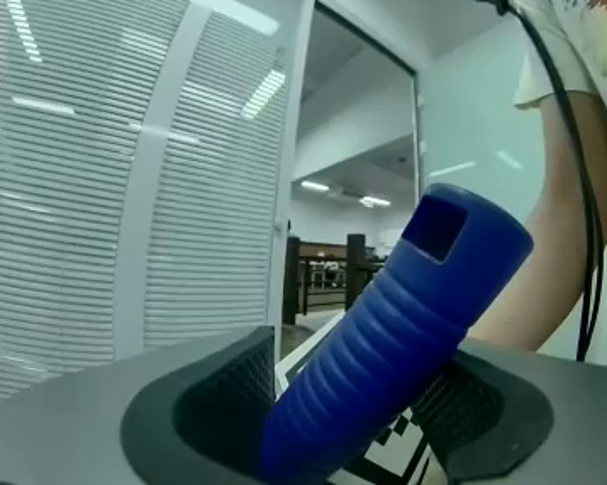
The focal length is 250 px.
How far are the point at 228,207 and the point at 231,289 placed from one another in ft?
0.90

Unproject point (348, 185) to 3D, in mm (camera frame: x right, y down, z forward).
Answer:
(838, -1060, 4635)

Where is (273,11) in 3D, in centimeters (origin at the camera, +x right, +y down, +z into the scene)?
(-17.1, -104.8, 89.0)

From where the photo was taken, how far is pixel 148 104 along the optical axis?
27.33 inches

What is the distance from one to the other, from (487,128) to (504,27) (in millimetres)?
689

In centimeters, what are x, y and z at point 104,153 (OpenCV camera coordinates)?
(-60.2, -24.0, 64.4)

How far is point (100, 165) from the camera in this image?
2.111 ft

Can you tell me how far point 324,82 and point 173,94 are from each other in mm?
3500

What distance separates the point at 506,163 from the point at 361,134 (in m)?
2.12

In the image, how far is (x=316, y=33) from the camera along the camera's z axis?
8.410 ft

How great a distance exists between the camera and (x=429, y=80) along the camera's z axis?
1400 mm

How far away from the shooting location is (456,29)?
1577mm

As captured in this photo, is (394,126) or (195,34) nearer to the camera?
(195,34)

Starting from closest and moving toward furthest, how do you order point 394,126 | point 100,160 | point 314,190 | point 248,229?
point 100,160
point 248,229
point 394,126
point 314,190

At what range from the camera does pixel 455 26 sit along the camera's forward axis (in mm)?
1585

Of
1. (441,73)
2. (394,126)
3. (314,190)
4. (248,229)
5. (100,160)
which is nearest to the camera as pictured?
(100,160)

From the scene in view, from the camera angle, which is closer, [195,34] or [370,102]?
[195,34]

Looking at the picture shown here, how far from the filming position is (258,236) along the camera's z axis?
0.91 meters

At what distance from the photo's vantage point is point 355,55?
9.645 ft

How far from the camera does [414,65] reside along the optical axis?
4.752 ft

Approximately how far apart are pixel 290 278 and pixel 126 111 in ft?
11.49

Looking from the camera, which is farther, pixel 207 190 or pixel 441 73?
pixel 441 73

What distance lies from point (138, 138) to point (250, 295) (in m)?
0.63
